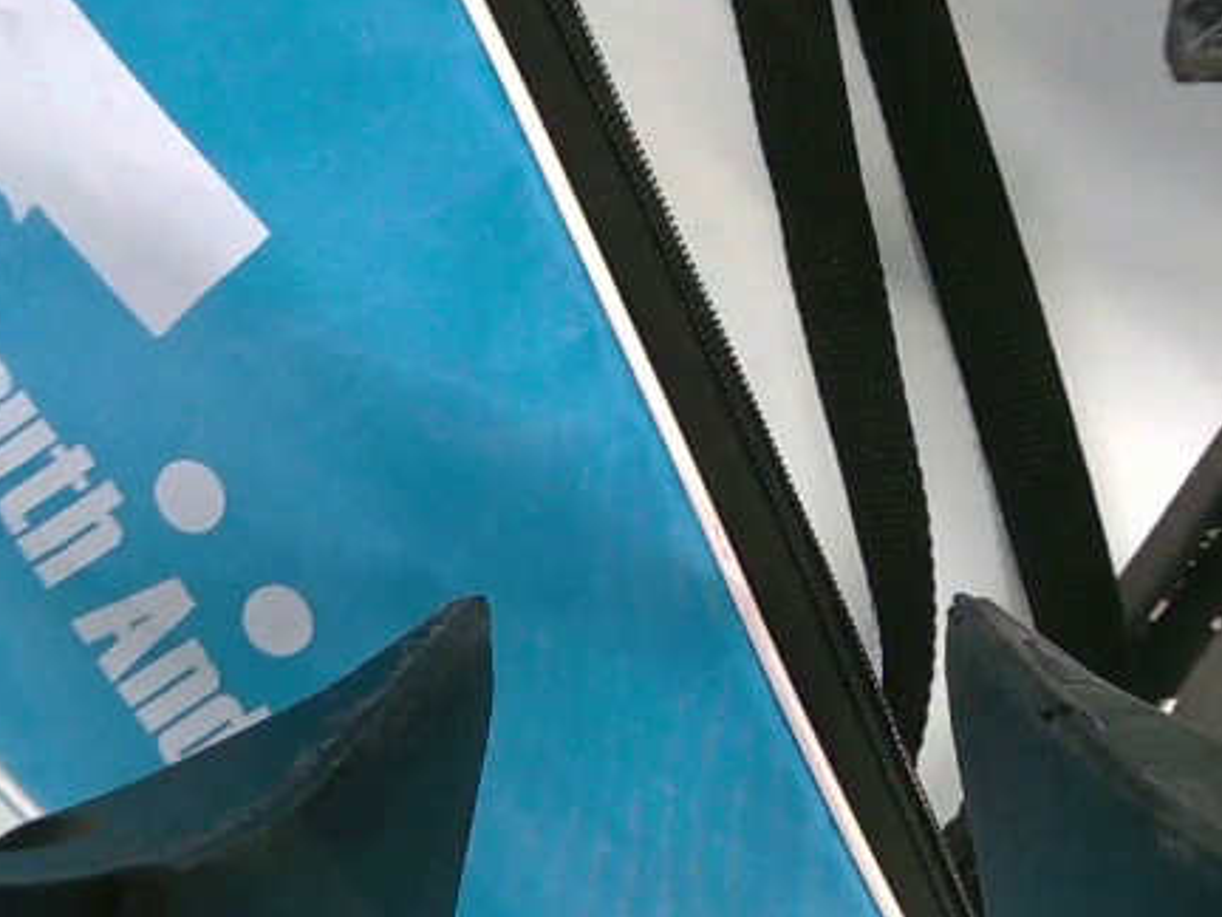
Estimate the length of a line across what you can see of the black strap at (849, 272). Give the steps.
Real size ≈ 1.8 cm
Edge pixels: (792, 284), (881, 266)
Size in the image = √((881 − 792)² + (284 − 266)²) = 91 px
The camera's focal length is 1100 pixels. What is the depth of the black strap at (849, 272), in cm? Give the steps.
Depth = focal length × real size ÷ size in the image = 1100 × 1.8 ÷ 91 = 21.8 cm
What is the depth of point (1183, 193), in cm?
22.4
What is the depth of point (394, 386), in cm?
16.6
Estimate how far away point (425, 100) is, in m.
0.160
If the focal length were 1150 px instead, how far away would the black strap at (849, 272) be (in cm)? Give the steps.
Depth = focal length × real size ÷ size in the image = 1150 × 1.8 ÷ 91 = 22.7 cm
